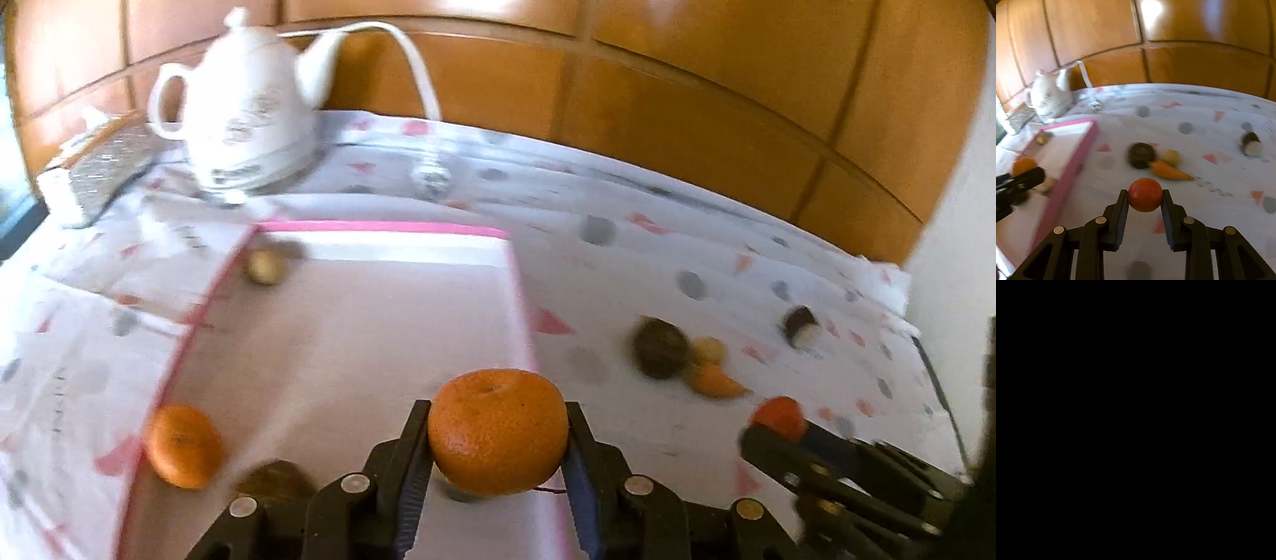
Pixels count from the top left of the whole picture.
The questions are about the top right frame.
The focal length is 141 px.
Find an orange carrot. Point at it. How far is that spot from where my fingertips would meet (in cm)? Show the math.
Where the fingertips would meet: at (1145, 194), depth ≈ 12.9 cm
Orange carrot: at (1169, 171), depth ≈ 18.0 cm
Ahead = object depth − fingertip depth = 18.0 − 12.9 = 5.1 cm
Right of the fingertips ≈ 3.2 cm
Down from the fingertips ≈ -1.6 cm
Distance = √(ahead² + right² + down²) = √(5.1² + 3.2² + (-1.6)²) = 6.2 cm
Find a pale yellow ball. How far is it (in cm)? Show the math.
Pixel: (1170, 156)
Edges: (1161, 152), (1179, 161)
Apparent span = √((1179 − 1161)² + (161 − 152)²) = 20 px
Real span ≈ 2.8 cm
Distance from the camera = focal length × real span ÷ apparent span = 141 × 2.8 ÷ 20 = 19.7 cm
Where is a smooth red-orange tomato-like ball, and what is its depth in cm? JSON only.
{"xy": [1145, 194], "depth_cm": 10.3}
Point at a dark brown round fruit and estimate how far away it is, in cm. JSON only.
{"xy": [1141, 154], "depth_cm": 19.8}
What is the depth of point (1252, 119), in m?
0.224
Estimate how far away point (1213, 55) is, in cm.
27.5
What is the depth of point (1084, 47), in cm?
34.7
